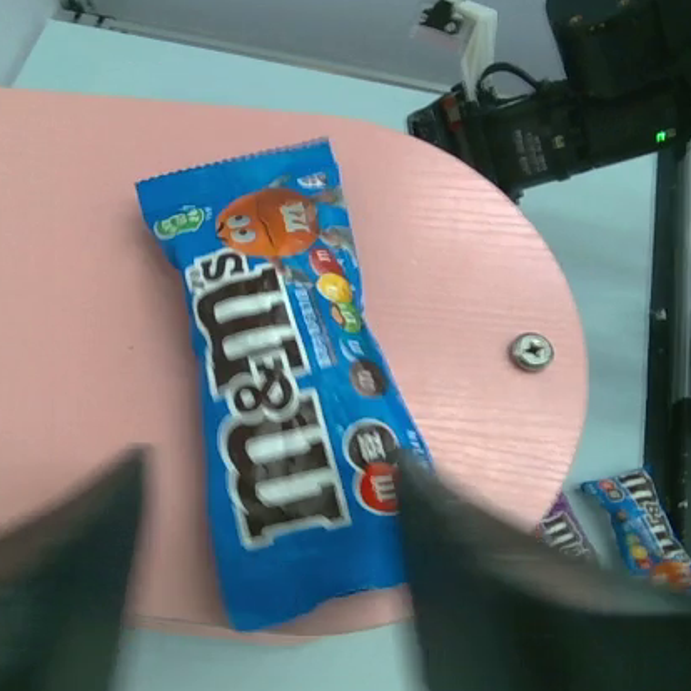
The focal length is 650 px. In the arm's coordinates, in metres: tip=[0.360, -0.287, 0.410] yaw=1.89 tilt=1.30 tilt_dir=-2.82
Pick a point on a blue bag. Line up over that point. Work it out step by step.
Blue bag: pixel (307, 424)
Where the gripper would land: (268, 491)
Error right in the picture ~ 0.011 m
Error up in the picture ~ 0.017 m
Picture right, in the arm's axes = (cos(yaw), sin(yaw)) = (cos(1.89), sin(1.89)) = (-0.314, 0.949)
Picture up, in the arm's axes = (-sin(yaw), cos(yaw)) = (-0.949, -0.314)
Move = error right * picture right + error up * picture up = 0.011 * (-0.314, 0.949) + 0.017 * (-0.949, -0.314) = (-0.020, 0.005) m
Target = tip + move = (0.360, -0.287) + (-0.020, 0.005) = (0.340, -0.282) m
Distance to move = sqrt((-0.020)**2 + 0.005**2) = 0.021 m
Lined up already (within 0.02 m)? 0.021 >= 0.02, so no
